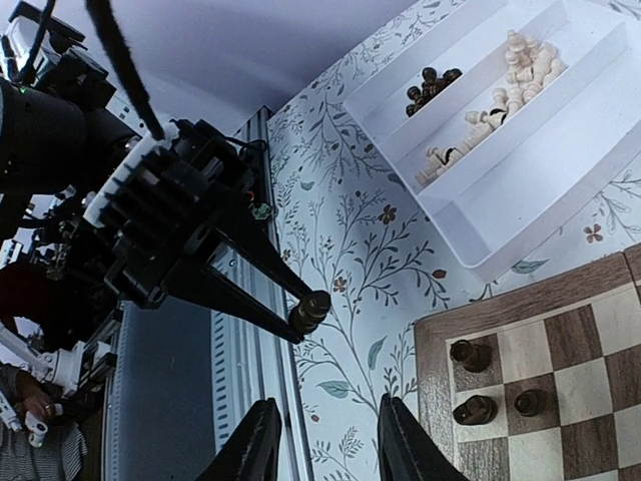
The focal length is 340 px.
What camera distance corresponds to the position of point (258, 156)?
0.52 meters

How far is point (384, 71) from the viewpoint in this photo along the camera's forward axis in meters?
0.36

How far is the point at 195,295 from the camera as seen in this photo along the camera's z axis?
0.520ft

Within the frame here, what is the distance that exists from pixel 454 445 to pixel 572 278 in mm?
117

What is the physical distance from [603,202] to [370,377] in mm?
215

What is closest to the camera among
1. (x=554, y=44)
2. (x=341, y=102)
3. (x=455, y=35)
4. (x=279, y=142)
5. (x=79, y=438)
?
(x=554, y=44)

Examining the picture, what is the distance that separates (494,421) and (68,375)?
1004 millimetres

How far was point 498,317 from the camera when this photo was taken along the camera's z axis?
18.1cm

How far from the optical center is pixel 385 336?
25.6cm

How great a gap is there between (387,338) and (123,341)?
2.016 ft

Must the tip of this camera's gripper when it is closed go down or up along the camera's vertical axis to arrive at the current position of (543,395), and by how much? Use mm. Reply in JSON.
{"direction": "down", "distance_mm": 31}

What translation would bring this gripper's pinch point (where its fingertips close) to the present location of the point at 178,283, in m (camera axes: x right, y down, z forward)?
(-0.071, -0.031, 0.062)

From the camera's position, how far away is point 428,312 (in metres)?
0.24

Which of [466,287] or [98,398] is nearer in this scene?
[466,287]

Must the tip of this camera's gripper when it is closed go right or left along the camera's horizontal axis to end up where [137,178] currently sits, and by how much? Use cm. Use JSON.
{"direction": "left", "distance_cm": 5.2}

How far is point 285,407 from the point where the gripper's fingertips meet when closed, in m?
0.22

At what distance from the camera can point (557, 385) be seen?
140 mm

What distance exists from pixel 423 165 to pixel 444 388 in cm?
19.7

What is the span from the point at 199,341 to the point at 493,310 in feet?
1.19

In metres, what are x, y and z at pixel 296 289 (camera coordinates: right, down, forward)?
(-0.013, 0.027, 0.178)

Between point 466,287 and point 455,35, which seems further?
point 455,35

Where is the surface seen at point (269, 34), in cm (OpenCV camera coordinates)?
(-9.1, -35.7, 52.3)

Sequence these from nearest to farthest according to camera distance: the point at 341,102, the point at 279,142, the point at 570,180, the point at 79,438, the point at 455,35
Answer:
the point at 570,180
the point at 455,35
the point at 341,102
the point at 279,142
the point at 79,438

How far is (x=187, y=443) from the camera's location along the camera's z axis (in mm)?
346

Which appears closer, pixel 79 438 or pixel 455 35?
pixel 455 35

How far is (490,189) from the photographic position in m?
0.24

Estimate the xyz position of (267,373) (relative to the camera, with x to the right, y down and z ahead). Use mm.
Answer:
(-53, 133, 317)
